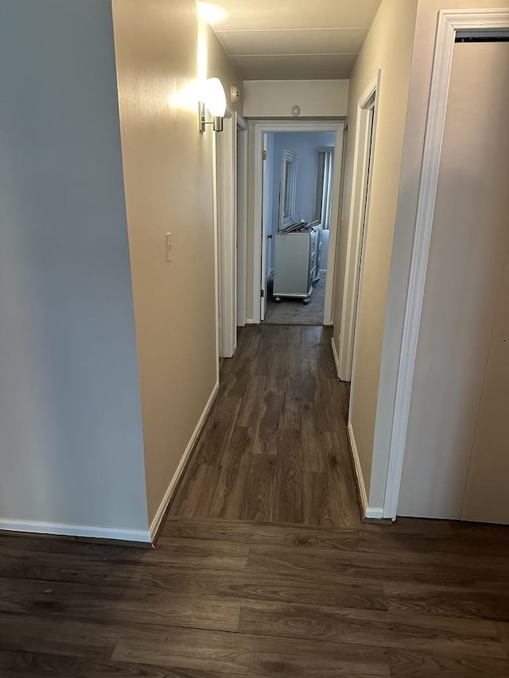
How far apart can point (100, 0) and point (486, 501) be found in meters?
2.42

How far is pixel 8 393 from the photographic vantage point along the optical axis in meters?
1.81

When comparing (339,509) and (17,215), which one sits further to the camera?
(339,509)

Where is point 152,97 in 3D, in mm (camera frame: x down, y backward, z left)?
(-926, -1731, 391)

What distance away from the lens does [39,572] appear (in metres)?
1.80

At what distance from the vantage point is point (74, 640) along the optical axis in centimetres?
152

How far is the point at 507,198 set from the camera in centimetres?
167

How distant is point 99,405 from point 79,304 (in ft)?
1.34

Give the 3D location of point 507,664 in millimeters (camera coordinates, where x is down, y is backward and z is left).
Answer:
(1052, -1458, -815)

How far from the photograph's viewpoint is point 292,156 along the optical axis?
23.7 ft

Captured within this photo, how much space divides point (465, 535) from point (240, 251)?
10.9 feet

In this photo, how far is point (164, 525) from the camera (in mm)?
2055

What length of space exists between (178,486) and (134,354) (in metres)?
0.95

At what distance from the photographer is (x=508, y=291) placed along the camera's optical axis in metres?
1.76

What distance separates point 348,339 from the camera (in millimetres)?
3453

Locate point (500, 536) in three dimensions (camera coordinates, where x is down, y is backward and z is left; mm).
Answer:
(882, -2014, -1097)

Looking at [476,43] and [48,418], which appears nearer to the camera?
[476,43]

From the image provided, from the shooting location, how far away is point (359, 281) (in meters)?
3.04

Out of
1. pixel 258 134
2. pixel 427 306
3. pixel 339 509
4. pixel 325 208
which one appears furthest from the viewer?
pixel 325 208

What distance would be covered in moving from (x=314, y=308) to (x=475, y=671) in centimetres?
468

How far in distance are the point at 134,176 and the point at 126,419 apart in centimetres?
91

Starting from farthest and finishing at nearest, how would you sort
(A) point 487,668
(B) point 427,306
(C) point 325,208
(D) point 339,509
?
(C) point 325,208 > (D) point 339,509 > (B) point 427,306 > (A) point 487,668

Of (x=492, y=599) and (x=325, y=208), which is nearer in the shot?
(x=492, y=599)
